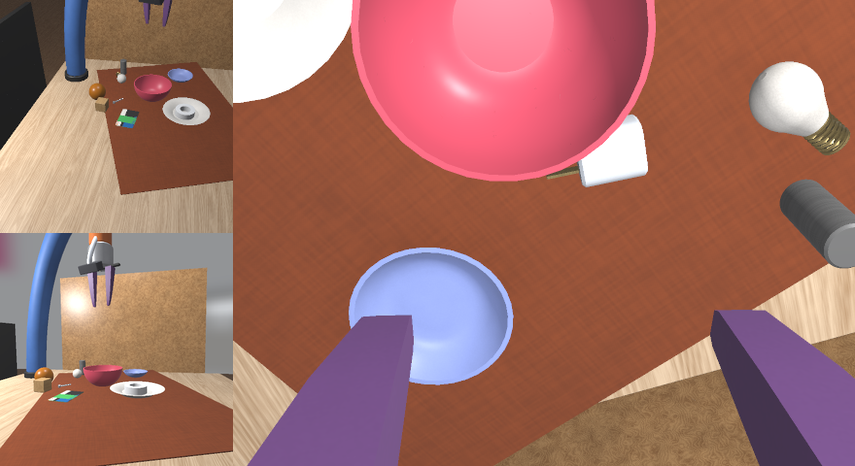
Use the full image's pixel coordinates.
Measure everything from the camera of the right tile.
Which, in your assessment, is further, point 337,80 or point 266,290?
point 266,290

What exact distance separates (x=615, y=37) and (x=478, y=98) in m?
0.07

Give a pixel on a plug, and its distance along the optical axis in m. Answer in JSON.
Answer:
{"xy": [613, 158], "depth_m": 0.326}

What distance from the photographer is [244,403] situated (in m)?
0.41

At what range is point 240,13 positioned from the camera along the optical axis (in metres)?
0.30

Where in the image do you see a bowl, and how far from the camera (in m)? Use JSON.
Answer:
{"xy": [504, 78], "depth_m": 0.325}

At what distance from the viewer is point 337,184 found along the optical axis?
13.73 inches

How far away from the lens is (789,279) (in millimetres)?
392

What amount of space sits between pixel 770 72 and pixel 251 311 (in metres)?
0.31

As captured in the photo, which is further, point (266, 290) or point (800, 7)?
point (266, 290)

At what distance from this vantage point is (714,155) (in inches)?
13.96

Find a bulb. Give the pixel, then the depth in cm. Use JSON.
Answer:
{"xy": [797, 106], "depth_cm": 31.0}

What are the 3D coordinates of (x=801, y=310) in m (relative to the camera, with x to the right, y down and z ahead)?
(0.154, 0.047, 0.404)

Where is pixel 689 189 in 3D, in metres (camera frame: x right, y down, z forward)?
(0.079, -0.023, 0.363)

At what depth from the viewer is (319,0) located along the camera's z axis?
29.7cm

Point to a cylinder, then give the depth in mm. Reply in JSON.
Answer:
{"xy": [826, 224], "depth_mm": 321}

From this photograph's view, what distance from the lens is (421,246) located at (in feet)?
1.21

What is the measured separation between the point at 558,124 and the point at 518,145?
0.071 ft

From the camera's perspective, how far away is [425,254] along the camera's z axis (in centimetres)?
35.7

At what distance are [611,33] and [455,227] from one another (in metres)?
0.13
